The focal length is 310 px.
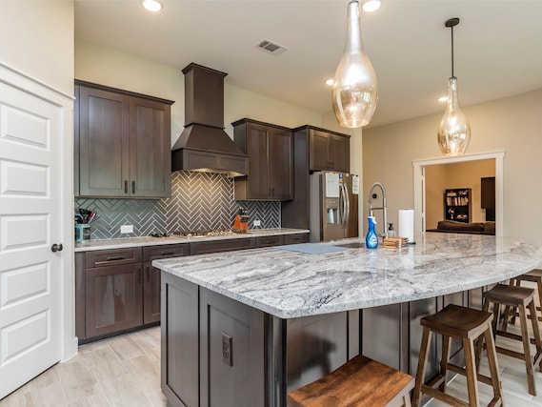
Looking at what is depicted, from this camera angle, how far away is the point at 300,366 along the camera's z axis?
125 centimetres

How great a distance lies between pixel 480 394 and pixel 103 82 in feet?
14.4

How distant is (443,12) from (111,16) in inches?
119

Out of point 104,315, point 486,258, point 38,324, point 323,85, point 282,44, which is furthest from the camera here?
point 323,85

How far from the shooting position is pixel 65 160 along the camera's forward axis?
2474mm

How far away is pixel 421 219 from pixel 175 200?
464 cm

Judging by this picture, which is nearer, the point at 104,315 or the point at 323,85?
the point at 104,315

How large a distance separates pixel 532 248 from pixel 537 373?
0.94m

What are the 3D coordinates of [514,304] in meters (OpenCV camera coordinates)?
(1.74, 0.72, 2.21)

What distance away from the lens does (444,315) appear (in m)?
1.78

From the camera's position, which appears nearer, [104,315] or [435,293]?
[435,293]

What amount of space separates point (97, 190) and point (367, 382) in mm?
2909

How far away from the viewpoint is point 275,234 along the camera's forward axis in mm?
4251

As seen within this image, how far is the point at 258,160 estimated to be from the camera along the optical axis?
447 cm

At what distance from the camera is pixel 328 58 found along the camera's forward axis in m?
3.66

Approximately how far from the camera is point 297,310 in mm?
978

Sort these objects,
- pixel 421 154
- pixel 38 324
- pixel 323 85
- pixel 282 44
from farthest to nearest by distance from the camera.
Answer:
pixel 421 154 > pixel 323 85 > pixel 282 44 > pixel 38 324

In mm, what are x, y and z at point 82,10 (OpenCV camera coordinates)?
(-1692, -1724, 2722)

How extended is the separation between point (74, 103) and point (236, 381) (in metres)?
2.88

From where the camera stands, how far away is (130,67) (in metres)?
3.59

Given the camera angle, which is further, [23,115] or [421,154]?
[421,154]

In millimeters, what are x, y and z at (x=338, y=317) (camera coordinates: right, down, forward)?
(318, 540, 1450)

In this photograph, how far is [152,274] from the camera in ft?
10.3
